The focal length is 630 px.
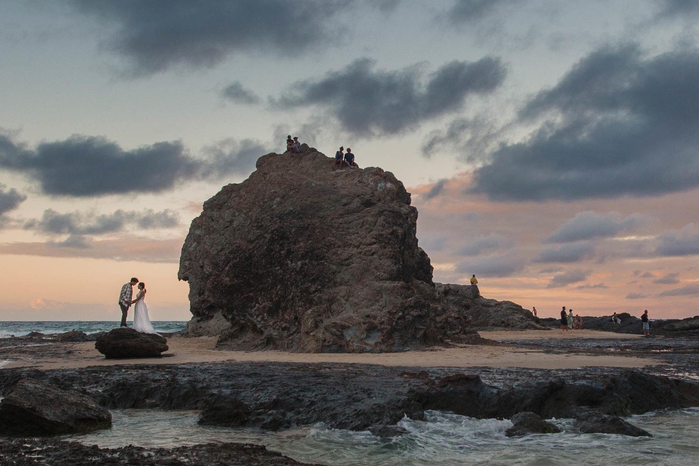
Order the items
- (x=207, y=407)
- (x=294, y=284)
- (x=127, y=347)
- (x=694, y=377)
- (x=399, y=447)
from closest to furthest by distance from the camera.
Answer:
(x=399, y=447)
(x=207, y=407)
(x=694, y=377)
(x=127, y=347)
(x=294, y=284)

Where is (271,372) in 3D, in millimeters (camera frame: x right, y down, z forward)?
(-1422, 2553, 11673)

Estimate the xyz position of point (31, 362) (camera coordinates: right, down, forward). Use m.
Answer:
(-7.83, 3.18, 15.95)

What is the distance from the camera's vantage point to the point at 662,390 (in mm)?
10125

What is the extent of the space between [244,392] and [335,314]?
808cm

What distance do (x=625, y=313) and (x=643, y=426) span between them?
47526 millimetres

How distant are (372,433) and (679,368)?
9095mm

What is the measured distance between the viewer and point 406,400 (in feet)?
29.1

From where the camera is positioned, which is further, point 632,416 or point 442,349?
point 442,349

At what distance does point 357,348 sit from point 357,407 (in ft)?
26.1

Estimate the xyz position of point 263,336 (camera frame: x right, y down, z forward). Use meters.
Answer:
(-2.54, 3.05, 18.76)

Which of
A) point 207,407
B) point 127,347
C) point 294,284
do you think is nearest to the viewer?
point 207,407

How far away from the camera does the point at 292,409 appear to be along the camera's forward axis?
29.7ft

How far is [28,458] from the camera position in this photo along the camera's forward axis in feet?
21.9

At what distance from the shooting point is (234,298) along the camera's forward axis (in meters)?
19.0

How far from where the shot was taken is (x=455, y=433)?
8.07 meters

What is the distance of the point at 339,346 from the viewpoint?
16.8 metres

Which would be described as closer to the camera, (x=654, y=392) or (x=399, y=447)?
(x=399, y=447)

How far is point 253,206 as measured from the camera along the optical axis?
65.0 feet

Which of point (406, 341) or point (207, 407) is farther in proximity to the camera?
point (406, 341)

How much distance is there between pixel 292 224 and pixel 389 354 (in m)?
5.14

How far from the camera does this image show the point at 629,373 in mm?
10362

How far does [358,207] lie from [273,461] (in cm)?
1357
